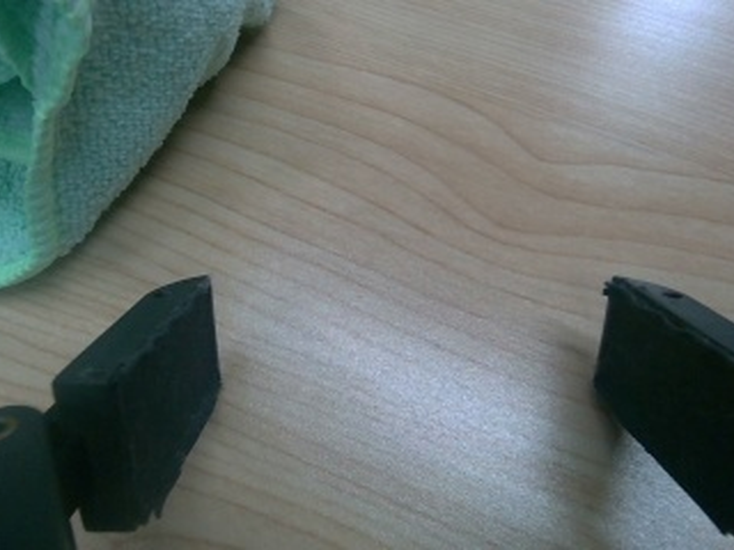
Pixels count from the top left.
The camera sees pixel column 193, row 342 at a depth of 7.8 cm.
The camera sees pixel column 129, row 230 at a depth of 12.0 cm.
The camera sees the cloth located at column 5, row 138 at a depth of 11.8 cm.
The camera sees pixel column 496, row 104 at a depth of 14.0 cm.
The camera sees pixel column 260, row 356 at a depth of 10.4 cm.
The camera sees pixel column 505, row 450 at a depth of 9.5 cm.
